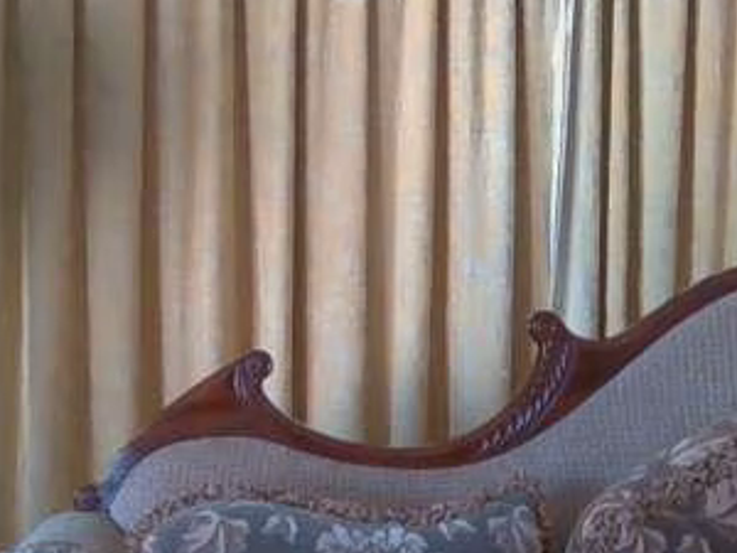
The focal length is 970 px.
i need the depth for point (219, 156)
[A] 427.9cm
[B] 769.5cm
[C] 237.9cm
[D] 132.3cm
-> C
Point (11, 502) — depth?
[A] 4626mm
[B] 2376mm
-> B
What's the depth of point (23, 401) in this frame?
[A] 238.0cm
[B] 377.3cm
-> A
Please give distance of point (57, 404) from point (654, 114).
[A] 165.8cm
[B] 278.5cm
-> A
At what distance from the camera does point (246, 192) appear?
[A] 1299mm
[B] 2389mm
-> B
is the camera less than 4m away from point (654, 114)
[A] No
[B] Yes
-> B
